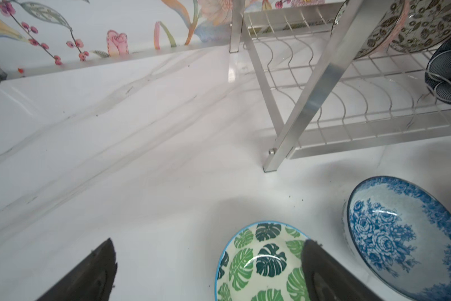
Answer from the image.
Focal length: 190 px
The floral bowl located at (408, 240) lies to the gripper's right.
Projected onto the approach axis, the distance from the fingertips to the rack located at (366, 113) comes to 26.3 centimeters.
The lateral move that lines the hand up with the rack is 28.8 centimeters right.
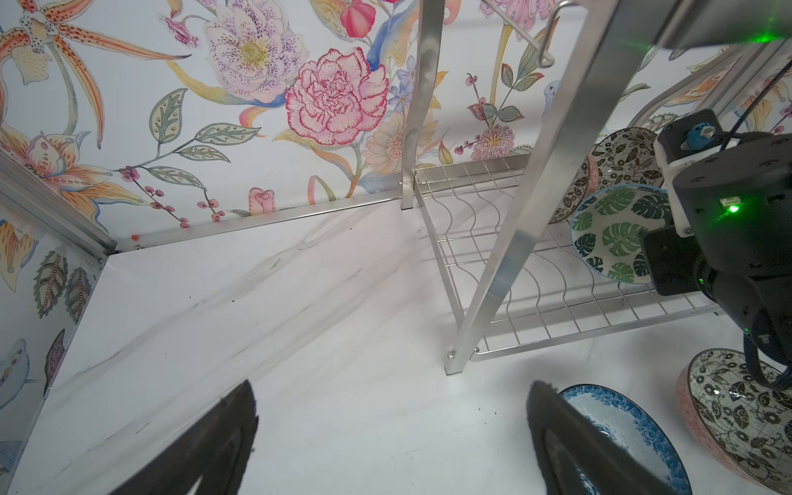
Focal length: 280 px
The blue-floral ceramic bowl located at (623, 421) lies to the gripper's right.
Projected onto the approach axis, the distance from the fingertips to the blue-floral ceramic bowl located at (623, 421) comes to 10.9 centimeters.
